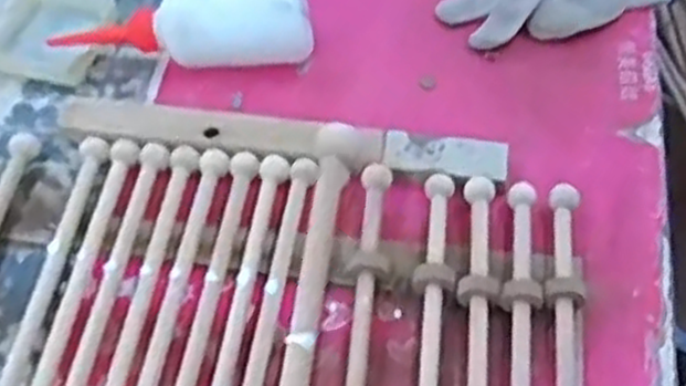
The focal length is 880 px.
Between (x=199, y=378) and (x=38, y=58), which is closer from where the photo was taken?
(x=199, y=378)

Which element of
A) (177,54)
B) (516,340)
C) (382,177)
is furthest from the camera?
(177,54)

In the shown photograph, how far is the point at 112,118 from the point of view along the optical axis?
59.5 cm

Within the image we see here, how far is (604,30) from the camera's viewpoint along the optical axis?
24.95 inches

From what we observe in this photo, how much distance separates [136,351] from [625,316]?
284 millimetres

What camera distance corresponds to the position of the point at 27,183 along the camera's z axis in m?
0.593

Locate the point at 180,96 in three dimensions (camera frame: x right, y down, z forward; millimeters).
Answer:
(-110, -66, 630)

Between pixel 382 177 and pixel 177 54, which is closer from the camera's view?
pixel 382 177

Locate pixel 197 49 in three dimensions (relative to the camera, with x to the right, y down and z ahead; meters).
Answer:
(-0.095, -0.095, 0.605)

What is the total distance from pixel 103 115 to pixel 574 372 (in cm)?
34.0

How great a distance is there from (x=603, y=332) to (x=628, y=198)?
9.7cm

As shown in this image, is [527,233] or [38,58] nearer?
[527,233]

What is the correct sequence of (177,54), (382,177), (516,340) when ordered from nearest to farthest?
(516,340) → (382,177) → (177,54)

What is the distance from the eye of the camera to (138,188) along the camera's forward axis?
1.902ft

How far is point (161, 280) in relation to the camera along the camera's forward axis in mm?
538

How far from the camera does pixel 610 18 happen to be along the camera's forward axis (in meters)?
0.633

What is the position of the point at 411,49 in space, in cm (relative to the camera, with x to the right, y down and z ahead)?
(5.1, -10.4, 64.2)

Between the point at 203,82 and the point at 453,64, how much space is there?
17.5 centimetres

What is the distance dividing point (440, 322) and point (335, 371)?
0.066m

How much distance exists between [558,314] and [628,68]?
216mm

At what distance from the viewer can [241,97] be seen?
0.623 meters

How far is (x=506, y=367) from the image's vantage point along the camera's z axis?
493 millimetres

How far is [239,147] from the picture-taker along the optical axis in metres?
0.583
